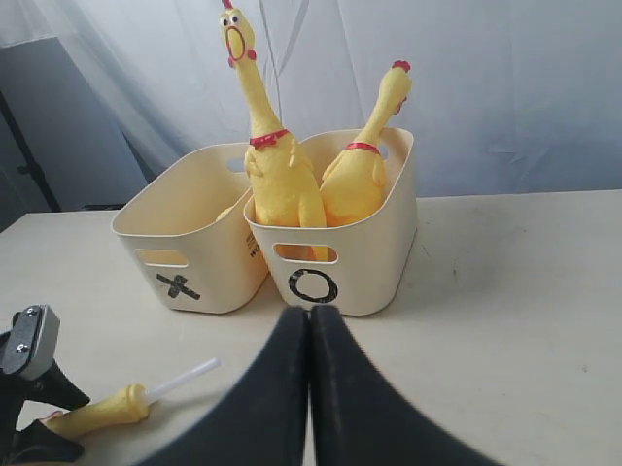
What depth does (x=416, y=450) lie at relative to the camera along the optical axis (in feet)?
0.198

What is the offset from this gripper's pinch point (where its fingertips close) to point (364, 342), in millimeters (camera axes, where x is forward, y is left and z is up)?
(420, -62, -114)

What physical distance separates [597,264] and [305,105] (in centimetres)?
54.1

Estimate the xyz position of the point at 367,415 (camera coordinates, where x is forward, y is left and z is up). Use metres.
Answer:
(0.071, -0.008, -0.030)

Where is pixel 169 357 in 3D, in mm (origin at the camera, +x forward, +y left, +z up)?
(597, 175, -180)

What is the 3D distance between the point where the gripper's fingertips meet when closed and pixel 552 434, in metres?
0.385

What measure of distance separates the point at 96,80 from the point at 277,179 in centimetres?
78.3

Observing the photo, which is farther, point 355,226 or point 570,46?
point 570,46

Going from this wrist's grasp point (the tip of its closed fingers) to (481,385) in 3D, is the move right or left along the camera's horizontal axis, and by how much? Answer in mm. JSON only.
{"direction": "right", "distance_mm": 164}

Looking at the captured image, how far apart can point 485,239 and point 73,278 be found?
660 mm

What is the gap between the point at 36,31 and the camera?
1.068 meters

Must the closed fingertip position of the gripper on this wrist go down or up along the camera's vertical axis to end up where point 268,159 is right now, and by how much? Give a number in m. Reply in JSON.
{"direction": "up", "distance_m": 0.093}

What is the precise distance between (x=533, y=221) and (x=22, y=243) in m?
0.938

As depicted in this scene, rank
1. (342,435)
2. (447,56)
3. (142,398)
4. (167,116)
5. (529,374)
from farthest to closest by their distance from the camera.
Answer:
(167,116)
(447,56)
(142,398)
(529,374)
(342,435)

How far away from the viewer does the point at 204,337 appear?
24.08 inches

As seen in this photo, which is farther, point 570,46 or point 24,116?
point 24,116

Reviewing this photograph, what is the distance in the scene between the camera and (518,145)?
2.590ft

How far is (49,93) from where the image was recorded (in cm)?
120.8

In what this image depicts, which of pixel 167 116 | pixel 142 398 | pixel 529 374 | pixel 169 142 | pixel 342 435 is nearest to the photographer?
pixel 342 435

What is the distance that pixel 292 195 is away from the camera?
55.3 cm

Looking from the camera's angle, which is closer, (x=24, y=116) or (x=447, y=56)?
(x=447, y=56)

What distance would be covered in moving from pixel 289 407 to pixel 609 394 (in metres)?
0.458

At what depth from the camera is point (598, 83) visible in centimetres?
69.2

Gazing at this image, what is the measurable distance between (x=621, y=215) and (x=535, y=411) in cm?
32.0

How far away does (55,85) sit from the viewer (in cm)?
118.8

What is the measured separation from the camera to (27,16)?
105.2 cm

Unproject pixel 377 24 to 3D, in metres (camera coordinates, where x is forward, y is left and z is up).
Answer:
(0.754, -0.105, 0.295)
